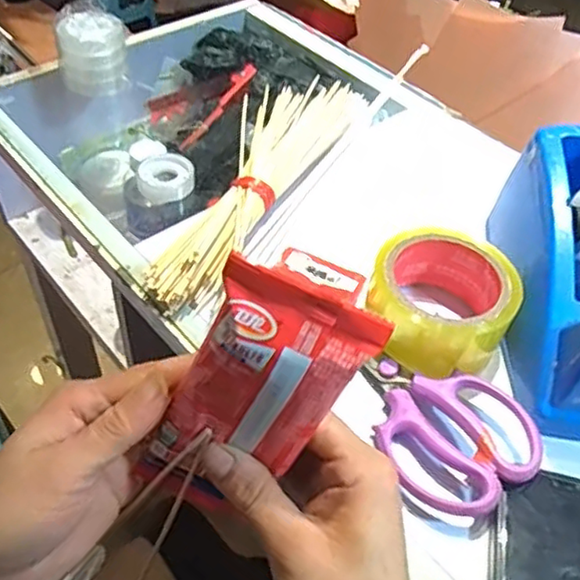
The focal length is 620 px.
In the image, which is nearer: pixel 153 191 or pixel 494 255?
pixel 494 255

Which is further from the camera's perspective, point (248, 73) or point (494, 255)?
point (248, 73)

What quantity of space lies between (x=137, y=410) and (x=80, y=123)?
0.55 metres

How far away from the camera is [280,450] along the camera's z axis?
0.859 ft

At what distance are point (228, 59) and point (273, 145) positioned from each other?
218 millimetres

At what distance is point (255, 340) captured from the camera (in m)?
0.23

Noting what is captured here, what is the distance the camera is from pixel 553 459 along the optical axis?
40.9cm

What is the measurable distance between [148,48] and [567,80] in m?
0.54

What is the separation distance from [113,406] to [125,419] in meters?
0.01

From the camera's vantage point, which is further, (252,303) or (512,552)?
(512,552)

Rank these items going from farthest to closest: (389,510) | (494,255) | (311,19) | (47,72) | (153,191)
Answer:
1. (311,19)
2. (47,72)
3. (153,191)
4. (494,255)
5. (389,510)

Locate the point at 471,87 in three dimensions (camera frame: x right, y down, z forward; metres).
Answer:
(0.246, -0.275, 0.858)

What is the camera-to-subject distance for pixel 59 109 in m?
0.69

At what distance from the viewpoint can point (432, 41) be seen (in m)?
0.84

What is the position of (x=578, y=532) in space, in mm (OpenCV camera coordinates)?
(165, 139, 366)

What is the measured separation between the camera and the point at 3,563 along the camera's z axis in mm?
246

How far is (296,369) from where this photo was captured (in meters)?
0.23

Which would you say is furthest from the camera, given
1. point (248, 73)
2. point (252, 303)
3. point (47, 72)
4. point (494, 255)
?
point (248, 73)

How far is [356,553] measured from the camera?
0.793 ft

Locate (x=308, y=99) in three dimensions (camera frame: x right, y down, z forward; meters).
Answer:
(0.018, -0.195, 0.641)

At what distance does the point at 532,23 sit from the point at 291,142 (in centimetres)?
39.3

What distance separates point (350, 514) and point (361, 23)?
911 millimetres

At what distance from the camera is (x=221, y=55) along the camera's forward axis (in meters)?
0.74
